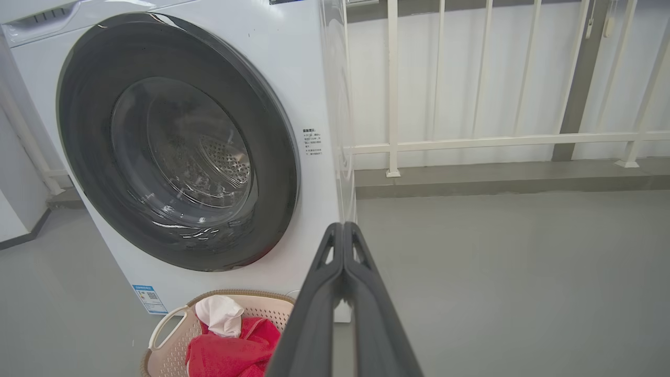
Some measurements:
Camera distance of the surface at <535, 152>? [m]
Roughly 1.429 m
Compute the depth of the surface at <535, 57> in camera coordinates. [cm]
Roughly 122.0 cm
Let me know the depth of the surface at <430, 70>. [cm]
Roughly 130.9 cm
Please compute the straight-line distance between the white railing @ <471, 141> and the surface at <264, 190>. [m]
Roughly 1.264 m
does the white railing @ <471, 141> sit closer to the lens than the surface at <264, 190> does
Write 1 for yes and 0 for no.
0
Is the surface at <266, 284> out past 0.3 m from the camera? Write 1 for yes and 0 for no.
1
